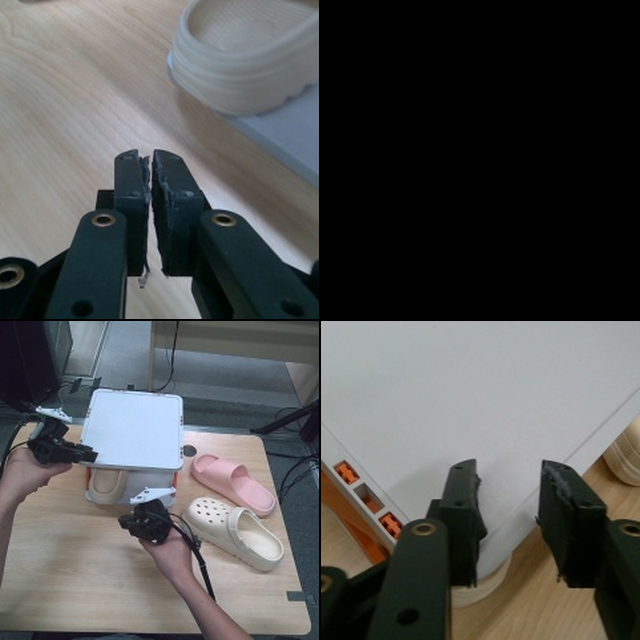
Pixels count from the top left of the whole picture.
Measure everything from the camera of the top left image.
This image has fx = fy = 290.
Q: The boxed clog at (274,53) and pixel (188,133): how much farther off is the second one in inches?
A: 2.0 in.
Q: depth of pixel (298,153)
In inches, please.
A: 7.4 in.
Q: Give me the range from the camera to pixel (50,28). In inches, please.
A: 11.8 in.
Q: dist the boxed clog at (274,53) to pixel (209,192) in inches?
A: 3.5 in.
Q: Quick one: depth of pixel (140,305) in inches?
A: 6.4 in.
Q: Need depth of pixel (193,137) from the camera. In inches, please.
A: 8.4 in.
